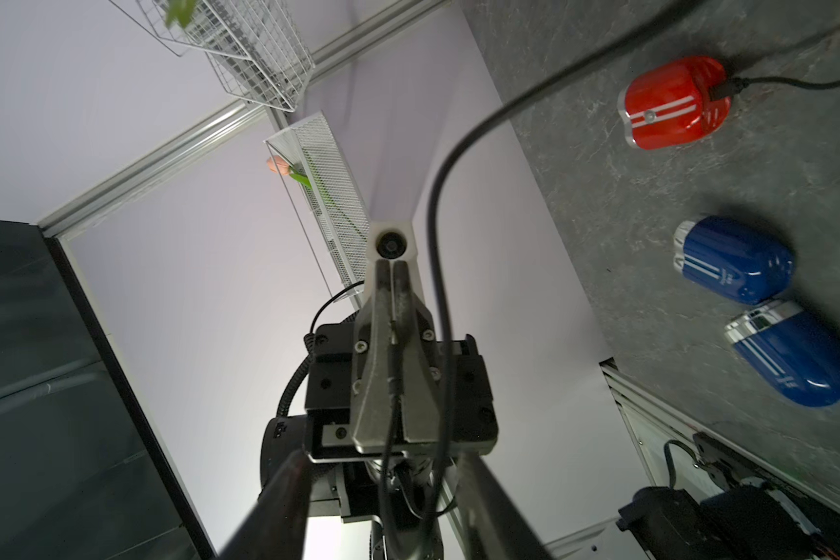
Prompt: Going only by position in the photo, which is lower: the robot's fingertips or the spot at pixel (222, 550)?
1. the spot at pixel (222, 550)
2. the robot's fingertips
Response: 1. the spot at pixel (222, 550)

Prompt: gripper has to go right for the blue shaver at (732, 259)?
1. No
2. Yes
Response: 2. Yes

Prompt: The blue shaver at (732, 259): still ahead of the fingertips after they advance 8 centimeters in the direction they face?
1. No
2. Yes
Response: 2. Yes

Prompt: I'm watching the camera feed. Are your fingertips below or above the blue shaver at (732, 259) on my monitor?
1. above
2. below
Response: 2. below

